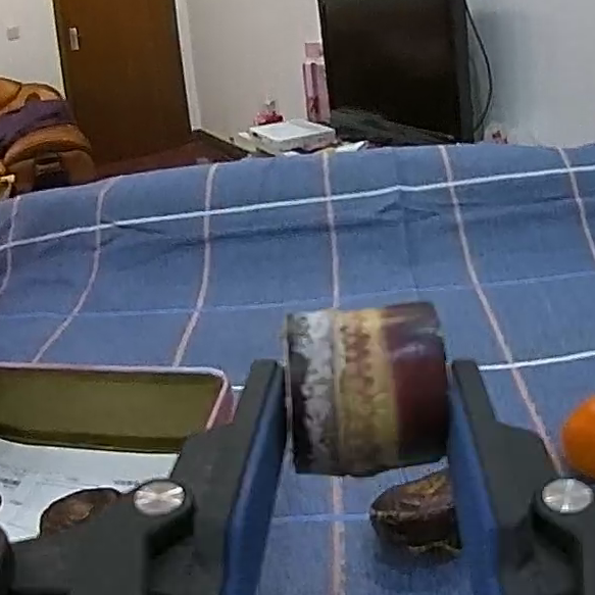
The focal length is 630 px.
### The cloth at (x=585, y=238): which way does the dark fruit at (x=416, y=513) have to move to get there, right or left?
right

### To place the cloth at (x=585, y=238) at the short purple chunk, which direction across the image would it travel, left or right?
left

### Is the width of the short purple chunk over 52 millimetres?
No

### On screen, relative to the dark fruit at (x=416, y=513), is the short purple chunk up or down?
up

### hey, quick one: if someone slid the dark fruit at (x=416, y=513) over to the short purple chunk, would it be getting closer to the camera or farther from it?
closer

